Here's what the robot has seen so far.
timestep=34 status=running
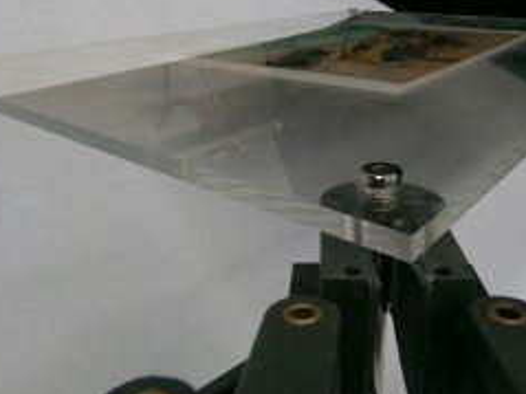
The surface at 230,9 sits 384 mm from the camera.
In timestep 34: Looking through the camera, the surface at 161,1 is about 365 mm away.
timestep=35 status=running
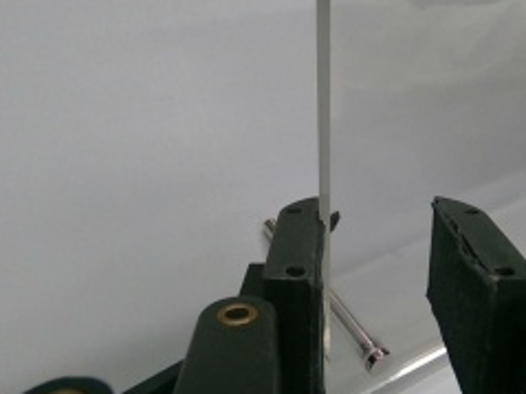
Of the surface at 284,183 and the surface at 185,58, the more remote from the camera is the surface at 185,58.
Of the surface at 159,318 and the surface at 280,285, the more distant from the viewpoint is the surface at 159,318.
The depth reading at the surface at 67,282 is 156 mm.
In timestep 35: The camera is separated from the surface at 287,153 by 196 mm.
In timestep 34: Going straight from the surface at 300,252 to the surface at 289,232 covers 11 mm.
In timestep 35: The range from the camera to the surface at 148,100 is 209 mm.
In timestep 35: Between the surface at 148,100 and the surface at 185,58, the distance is 32 mm.
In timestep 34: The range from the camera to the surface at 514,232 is 226 mm.
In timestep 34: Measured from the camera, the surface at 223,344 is 153 mm away.
